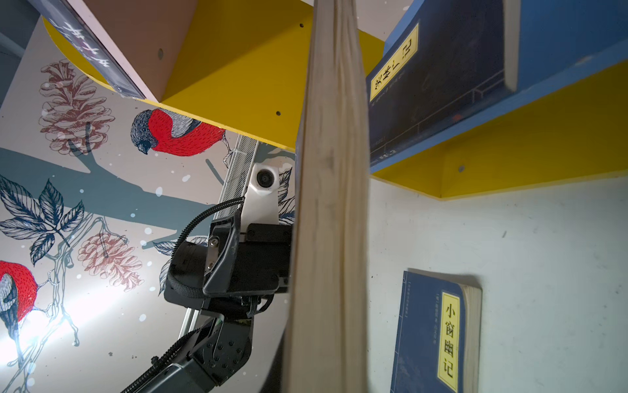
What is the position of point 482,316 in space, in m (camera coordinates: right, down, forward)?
(0.189, 0.128, 0.245)

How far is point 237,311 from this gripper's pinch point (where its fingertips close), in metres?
0.235

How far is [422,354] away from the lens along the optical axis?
29.3cm

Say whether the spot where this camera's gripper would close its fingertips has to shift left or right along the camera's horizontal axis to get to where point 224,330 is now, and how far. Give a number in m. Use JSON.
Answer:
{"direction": "left", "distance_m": 0.107}

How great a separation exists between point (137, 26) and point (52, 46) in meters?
0.716

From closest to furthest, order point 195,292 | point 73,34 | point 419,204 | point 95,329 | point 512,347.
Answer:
point 73,34, point 512,347, point 195,292, point 419,204, point 95,329

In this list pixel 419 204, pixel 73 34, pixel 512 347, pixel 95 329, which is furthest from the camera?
pixel 95 329

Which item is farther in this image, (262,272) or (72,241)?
(72,241)

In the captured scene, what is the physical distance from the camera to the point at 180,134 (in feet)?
2.109

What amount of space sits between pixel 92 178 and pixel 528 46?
84.3cm

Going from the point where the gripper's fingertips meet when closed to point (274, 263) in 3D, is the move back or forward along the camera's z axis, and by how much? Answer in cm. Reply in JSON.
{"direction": "forward", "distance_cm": 14.3}

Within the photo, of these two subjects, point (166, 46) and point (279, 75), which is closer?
point (166, 46)

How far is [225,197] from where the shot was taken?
0.623 metres

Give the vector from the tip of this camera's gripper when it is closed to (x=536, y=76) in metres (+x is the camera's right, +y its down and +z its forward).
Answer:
(0.120, -0.109, 0.023)

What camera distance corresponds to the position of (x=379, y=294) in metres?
0.432

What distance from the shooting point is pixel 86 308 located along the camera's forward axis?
1.818 feet

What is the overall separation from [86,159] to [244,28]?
1.986 ft

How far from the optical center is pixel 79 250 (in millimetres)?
562

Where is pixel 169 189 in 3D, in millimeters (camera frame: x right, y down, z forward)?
(-406, -11, 624)

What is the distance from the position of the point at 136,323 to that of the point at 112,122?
19.98 inches

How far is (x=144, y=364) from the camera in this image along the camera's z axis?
1.873 feet

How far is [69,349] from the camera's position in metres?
0.538

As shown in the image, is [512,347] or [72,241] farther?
[72,241]

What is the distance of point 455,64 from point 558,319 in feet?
0.714

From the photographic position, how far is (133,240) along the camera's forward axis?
0.592 metres

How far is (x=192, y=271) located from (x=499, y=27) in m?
0.348

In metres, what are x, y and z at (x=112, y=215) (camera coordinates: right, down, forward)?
(-0.534, 0.056, 0.586)
